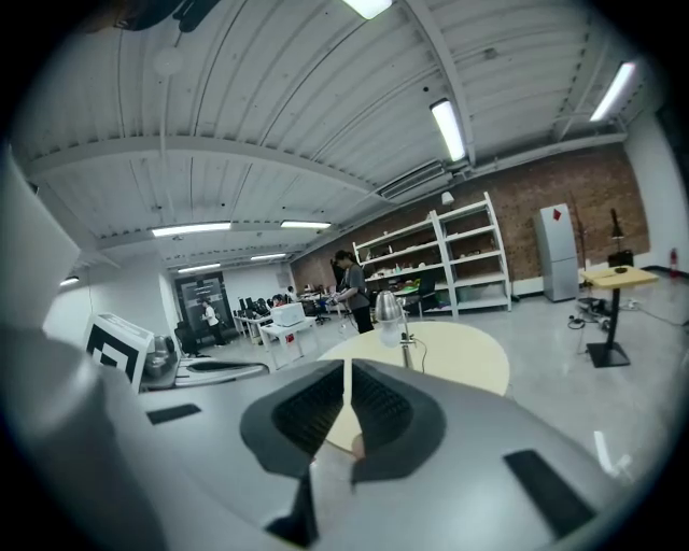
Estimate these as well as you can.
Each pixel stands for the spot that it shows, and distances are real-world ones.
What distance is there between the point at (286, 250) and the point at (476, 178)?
~5.42 m

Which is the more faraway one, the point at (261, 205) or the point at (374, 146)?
The point at (261, 205)

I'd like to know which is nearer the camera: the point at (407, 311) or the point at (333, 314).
The point at (407, 311)

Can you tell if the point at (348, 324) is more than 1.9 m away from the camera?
Yes

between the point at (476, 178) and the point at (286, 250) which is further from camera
The point at (286, 250)

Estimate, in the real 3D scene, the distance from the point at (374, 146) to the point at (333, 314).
~4.45 m

